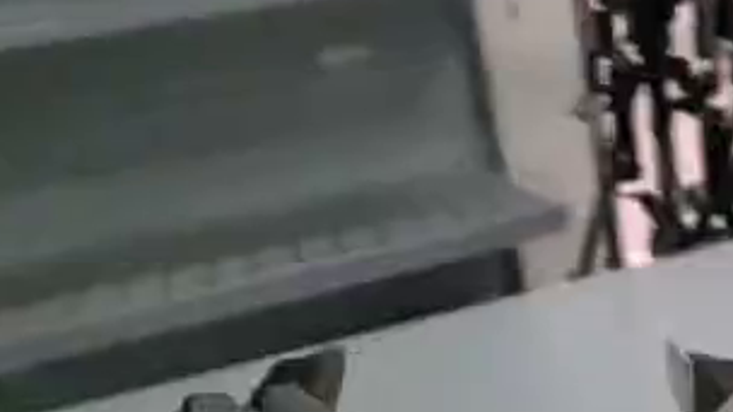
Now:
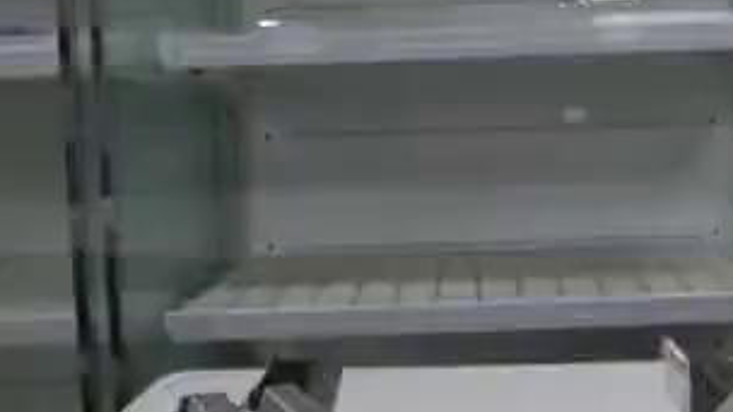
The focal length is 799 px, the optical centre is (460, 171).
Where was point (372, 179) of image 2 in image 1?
[81, 170]
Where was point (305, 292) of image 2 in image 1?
[9, 316]
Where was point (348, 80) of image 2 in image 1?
[29, 64]
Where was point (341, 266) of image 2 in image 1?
[57, 275]
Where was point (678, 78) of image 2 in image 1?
[397, 13]
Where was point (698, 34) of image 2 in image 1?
out of view
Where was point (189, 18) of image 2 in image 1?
out of view
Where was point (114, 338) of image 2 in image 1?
out of view
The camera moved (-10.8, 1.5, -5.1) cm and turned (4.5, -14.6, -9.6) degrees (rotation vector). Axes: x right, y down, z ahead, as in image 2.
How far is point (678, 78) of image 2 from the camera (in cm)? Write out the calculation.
In image 1: (397, 13)
Lens distortion: small
Corrected for the turn = (397, 13) rotated by (-4.5, 14.6, 9.6) degrees = (623, 84)
Parallax in x = 623 − 678 = -55 px
Pixels from centre = 623 − 460 = 163 px
Depth = (focal length × move right − pixels from centre × move ahead) ÷ parallax = (799 × (-10.8) − 163 × (-5.1)) ÷ (-55) = (-8629.2 − (-831.3)) ÷ (-55) = -7797.9 ÷ (-55) = 141.8 cm
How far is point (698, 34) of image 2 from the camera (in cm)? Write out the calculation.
In image 1: out of view, so can't triangulate
Depth by eye ≈ 103.4 cm
